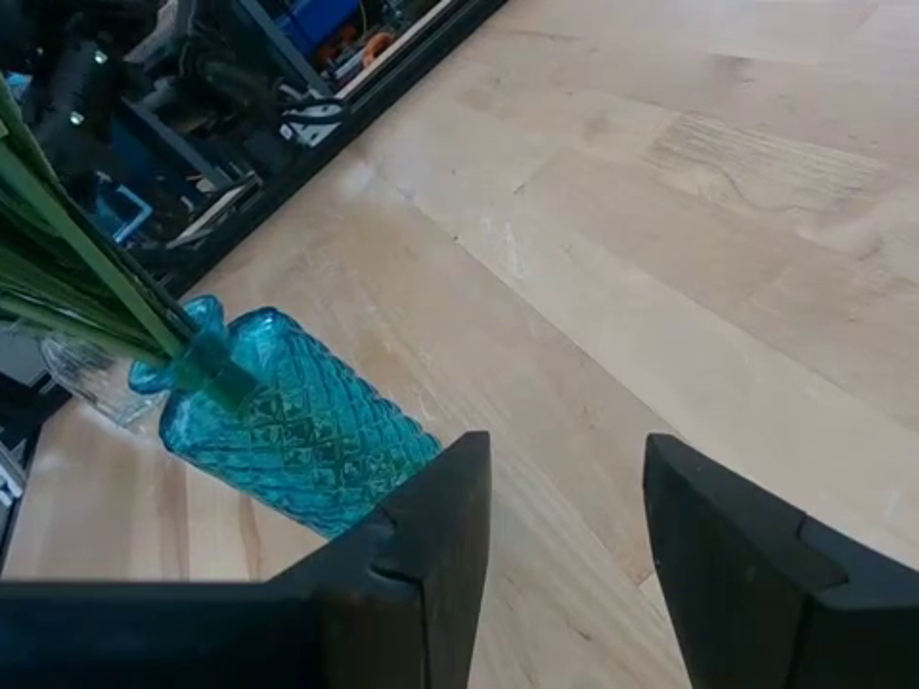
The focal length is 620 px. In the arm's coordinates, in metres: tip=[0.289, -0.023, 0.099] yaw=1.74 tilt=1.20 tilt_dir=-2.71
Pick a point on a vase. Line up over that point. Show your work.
Vase: pixel (274, 420)
Going straight down, the gripper lands at: (767, 631)
Gap right in the picture ≈ -0.105 m
Gap up in the picture ≈ 0.054 m
Picture right, in the arm's axes = (cos(yaw), sin(yaw)) = (cos(1.74), sin(1.74)) = (-0.168, 0.986)
Picture up, in the arm's axes = (-sin(yaw), cos(yaw)) = (-0.986, -0.168)
Move = gap right × picture right + gap up × picture up = -0.105 × (-0.168, 0.986) + 0.054 × (-0.986, -0.168) = (-0.036, -0.113) m
New position = tip + move = (0.289, -0.023) + (-0.036, -0.113) = (0.253, -0.136) m
Length of the move = √((-0.036)² + (-0.113)²) = 0.119 m
Lined up before moving (within 0.02 m)? 0.119 ≥ 0.02, so no
